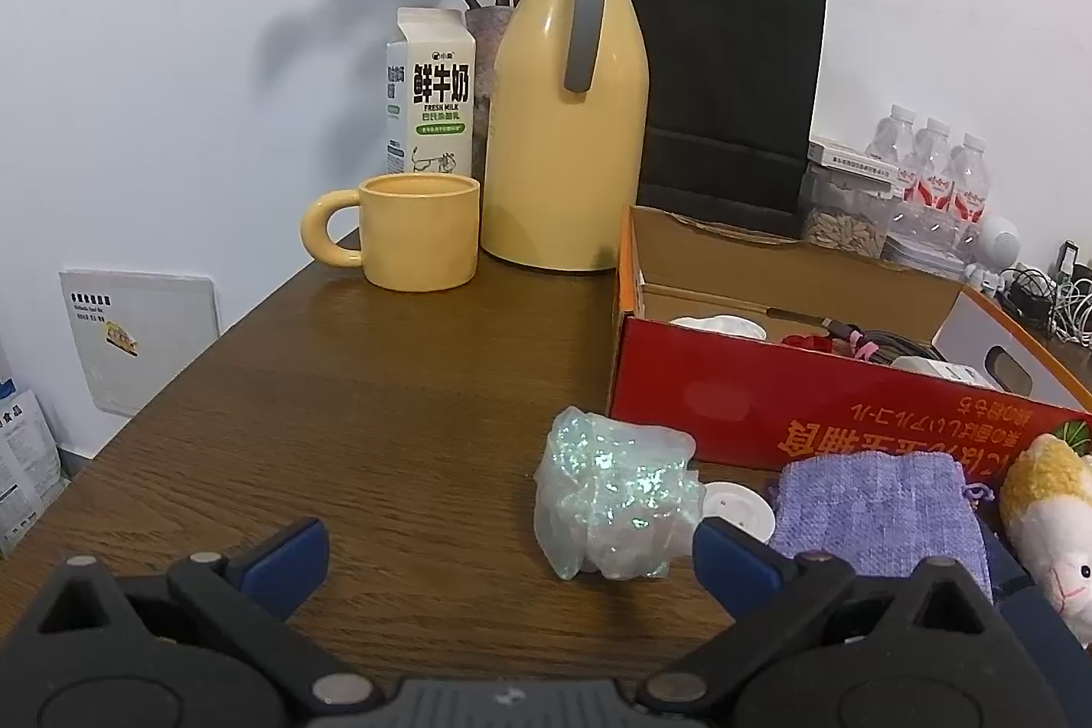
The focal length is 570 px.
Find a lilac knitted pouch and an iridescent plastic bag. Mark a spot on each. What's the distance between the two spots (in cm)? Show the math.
Lilac knitted pouch: pixel (878, 510), depth ≈ 19.4 cm
Iridescent plastic bag: pixel (619, 504), depth ≈ 17.7 cm
Difference across the image ≈ 11.6 cm
Depth difference = 19.4 − 17.7 = 1.7 cm
Distance = √(difference across the image² + depth difference²) = √(11.6² + 1.7²) = 11.7 cm
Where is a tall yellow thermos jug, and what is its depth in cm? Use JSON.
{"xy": [568, 109], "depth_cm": 41.5}
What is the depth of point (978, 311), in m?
0.37
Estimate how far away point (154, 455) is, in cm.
24.6
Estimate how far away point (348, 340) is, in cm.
35.9
